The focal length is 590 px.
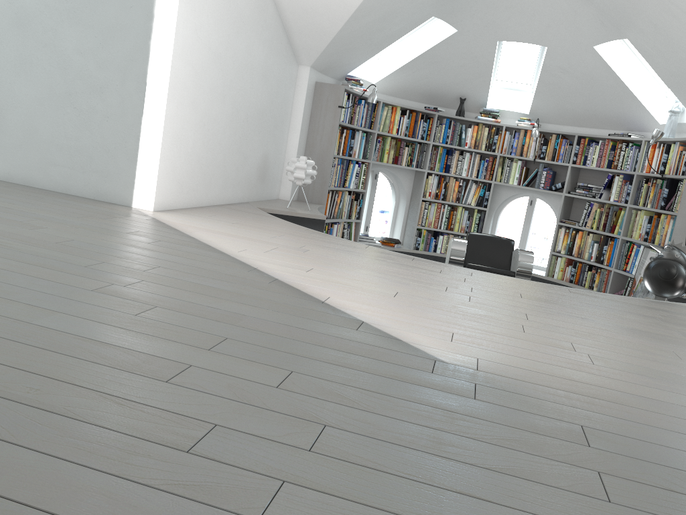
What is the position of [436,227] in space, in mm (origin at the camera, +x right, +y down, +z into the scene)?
(1294, -166, 8225)

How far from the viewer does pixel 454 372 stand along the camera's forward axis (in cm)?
186

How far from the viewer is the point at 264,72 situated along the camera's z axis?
559 cm

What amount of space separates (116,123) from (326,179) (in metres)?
3.00

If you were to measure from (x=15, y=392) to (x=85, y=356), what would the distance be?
25cm

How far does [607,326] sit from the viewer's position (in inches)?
114

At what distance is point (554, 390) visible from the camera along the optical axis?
1.85m

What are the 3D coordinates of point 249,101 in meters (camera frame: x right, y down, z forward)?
(-0.85, -1.25, 5.37)

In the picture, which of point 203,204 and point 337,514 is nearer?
point 337,514

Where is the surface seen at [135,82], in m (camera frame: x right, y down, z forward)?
(-1.42, -1.08, 4.07)

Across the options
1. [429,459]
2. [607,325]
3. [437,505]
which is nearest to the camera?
[437,505]

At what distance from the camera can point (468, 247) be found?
637cm

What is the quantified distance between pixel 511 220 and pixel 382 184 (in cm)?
765

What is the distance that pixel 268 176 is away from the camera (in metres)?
6.21

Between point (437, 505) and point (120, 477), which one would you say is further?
point (437, 505)

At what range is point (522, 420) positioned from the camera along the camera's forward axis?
1572mm

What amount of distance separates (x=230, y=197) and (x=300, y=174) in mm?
771

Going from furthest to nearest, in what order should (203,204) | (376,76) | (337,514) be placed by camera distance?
(376,76), (203,204), (337,514)

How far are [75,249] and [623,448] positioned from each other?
7.40 ft

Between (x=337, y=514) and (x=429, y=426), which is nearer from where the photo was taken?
(x=337, y=514)

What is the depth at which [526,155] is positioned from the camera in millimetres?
7972

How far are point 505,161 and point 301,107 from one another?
10.2 ft

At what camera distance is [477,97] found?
8.03 m
